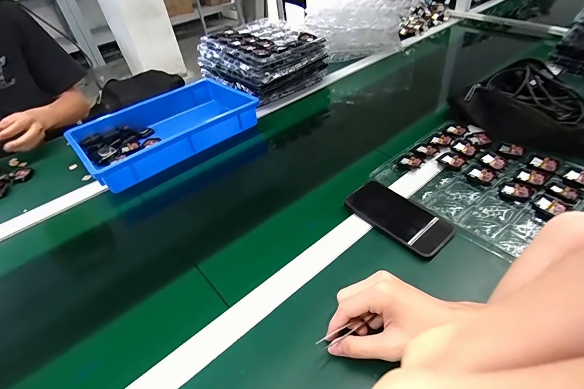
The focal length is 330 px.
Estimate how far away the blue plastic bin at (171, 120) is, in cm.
76.2
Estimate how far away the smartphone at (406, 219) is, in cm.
51.3
